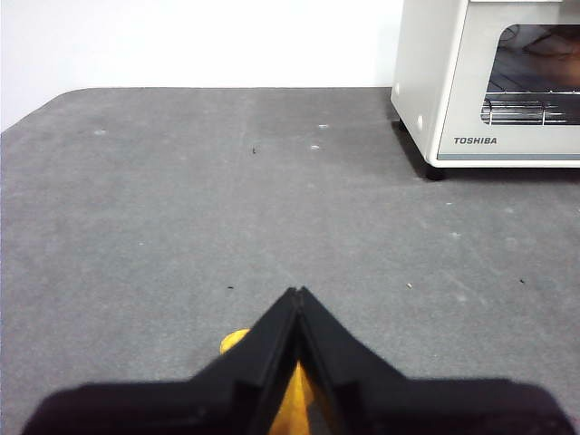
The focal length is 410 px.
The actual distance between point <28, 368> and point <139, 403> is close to 25 cm.
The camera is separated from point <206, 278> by 32 cm.
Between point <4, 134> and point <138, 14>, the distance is 28 cm.
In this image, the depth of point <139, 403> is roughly 5 cm.
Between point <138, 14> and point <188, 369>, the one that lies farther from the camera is point <138, 14>.
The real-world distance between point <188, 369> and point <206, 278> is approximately 8 cm.
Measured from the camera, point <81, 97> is 70 cm away.
